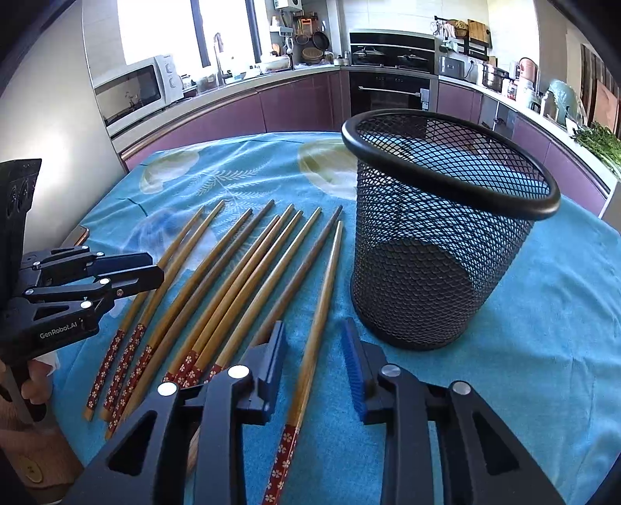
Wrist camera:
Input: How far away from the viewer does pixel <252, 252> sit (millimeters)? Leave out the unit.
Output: 170
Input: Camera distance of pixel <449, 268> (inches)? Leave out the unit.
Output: 2.9
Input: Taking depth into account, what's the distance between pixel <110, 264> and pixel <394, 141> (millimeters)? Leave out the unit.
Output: 210
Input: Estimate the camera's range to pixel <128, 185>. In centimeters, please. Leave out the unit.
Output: 32.0
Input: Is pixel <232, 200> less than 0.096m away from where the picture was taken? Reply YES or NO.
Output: NO
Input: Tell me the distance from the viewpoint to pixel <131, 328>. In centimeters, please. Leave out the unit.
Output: 13.7
